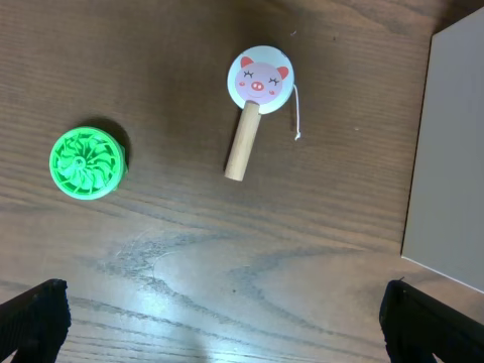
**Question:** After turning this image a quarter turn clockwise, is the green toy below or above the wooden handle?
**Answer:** Above

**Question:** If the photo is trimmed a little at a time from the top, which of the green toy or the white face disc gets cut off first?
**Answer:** The white face disc

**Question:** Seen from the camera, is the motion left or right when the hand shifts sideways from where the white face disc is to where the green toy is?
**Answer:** Left

